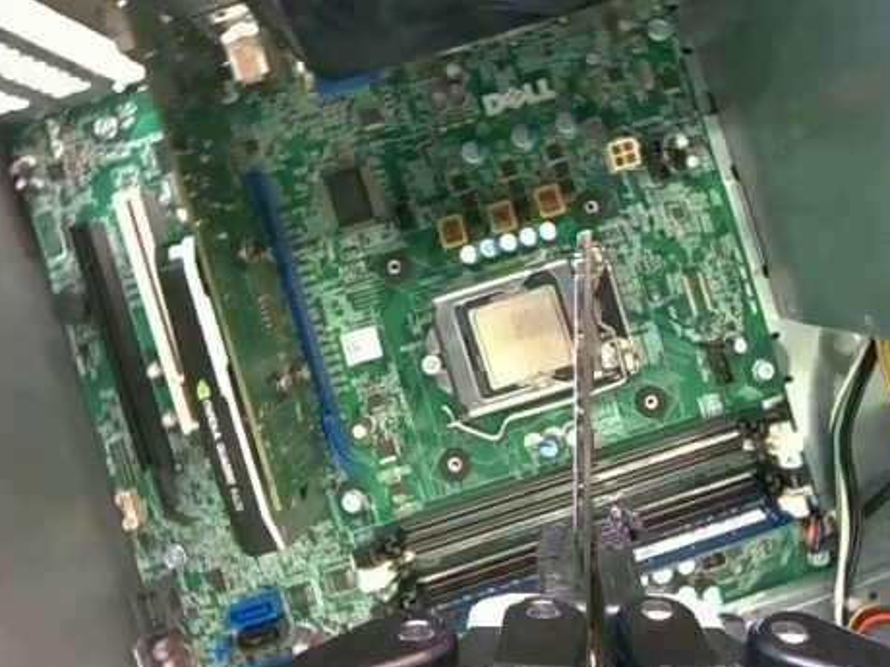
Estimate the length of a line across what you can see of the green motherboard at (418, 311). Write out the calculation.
Physical span ≈ 24.5 cm
Endpoints: (79, 372), (744, 254)
Apparent span = √((744 - 79)² + (372 - 254)²) = 675 px
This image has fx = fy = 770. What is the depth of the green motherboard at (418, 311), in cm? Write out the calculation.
Depth = focal length · physical span / apparent span = 770 · 24.5 / 675 = 27.9 cm
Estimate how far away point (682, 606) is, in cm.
11.6
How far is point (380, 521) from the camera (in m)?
0.277
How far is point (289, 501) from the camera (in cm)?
22.4
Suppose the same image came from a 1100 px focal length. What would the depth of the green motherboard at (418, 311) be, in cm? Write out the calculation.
Depth = focal length · physical span / apparent span = 1100 · 24.5 / 675 = 39.9 cm
